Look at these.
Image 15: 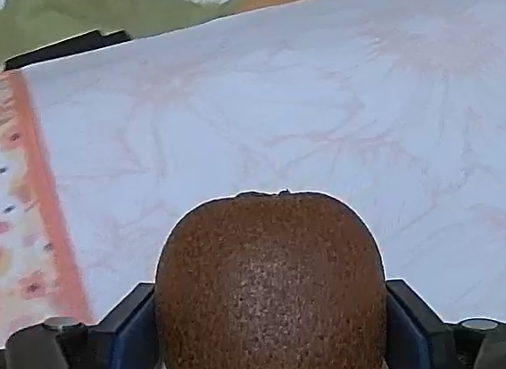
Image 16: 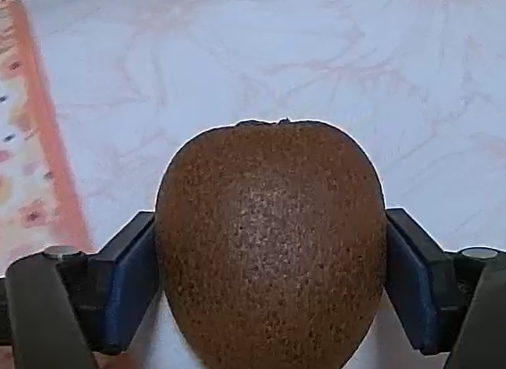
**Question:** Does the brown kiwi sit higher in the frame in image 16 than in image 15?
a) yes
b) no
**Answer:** a

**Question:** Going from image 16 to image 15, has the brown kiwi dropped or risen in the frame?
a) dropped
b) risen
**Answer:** a

